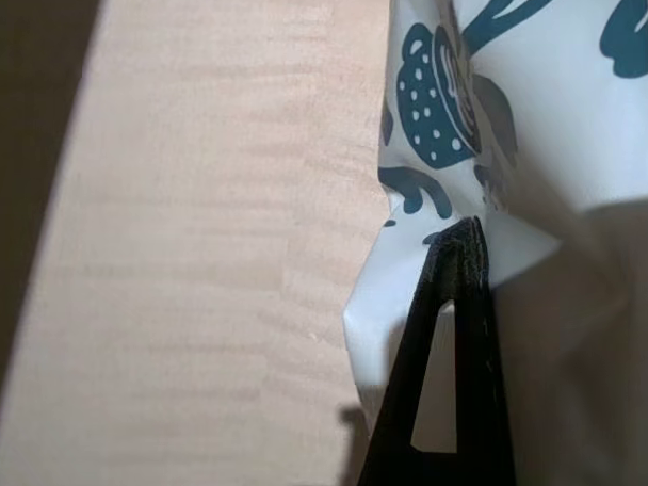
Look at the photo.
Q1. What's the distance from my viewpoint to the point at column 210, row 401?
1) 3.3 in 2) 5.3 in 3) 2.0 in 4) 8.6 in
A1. 4

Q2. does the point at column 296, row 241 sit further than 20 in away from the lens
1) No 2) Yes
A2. 1

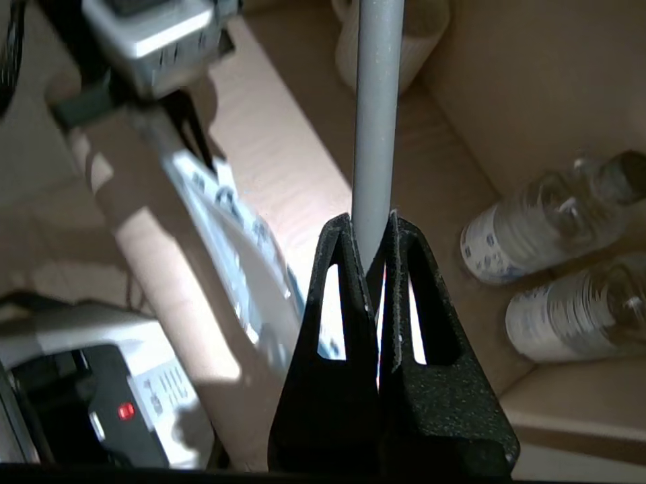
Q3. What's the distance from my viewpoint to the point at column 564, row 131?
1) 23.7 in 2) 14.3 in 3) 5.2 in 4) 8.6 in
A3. 2

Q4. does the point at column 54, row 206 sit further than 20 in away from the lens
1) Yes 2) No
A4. 1

